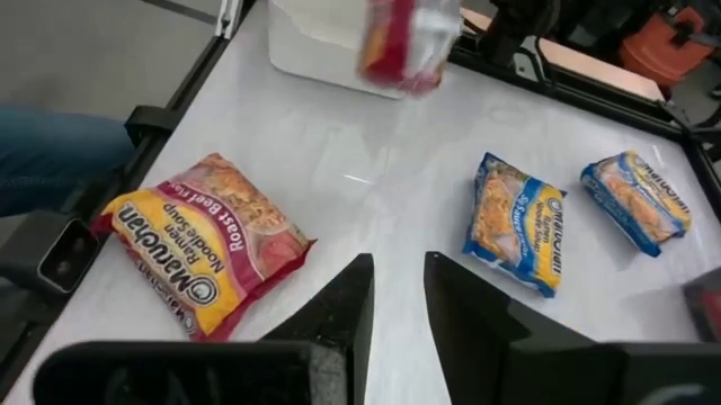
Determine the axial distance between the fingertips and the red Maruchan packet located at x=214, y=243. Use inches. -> Approximately 5.5 inches.
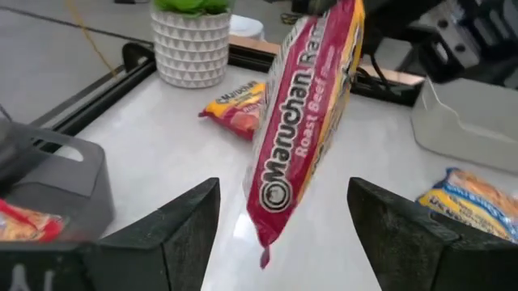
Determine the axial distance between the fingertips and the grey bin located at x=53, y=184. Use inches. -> Approximately 6.5 inches.
